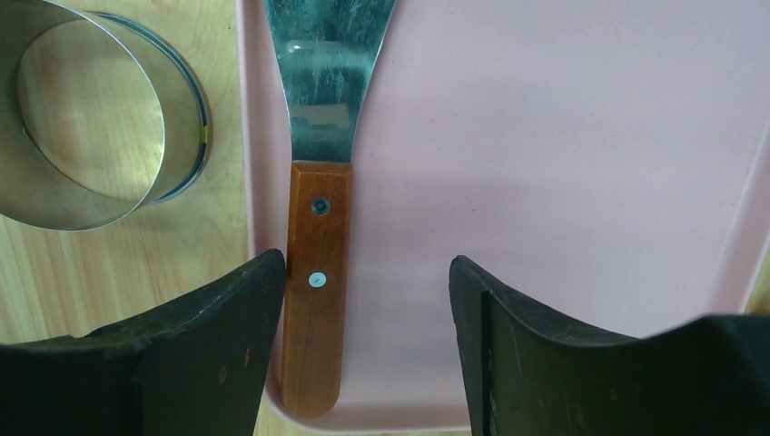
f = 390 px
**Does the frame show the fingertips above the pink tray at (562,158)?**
no

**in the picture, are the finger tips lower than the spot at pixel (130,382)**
no

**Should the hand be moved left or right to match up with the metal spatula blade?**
left

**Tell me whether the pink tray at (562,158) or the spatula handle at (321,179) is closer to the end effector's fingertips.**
the spatula handle

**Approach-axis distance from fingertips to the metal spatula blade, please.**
52 mm

